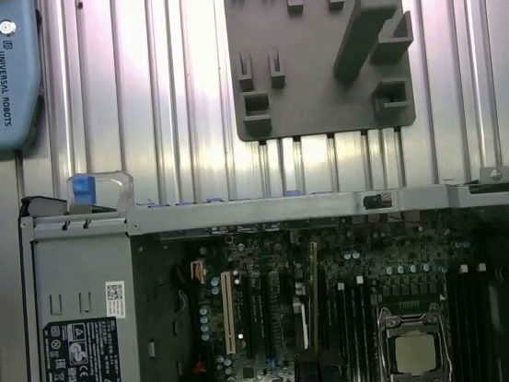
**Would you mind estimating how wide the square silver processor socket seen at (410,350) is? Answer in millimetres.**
45

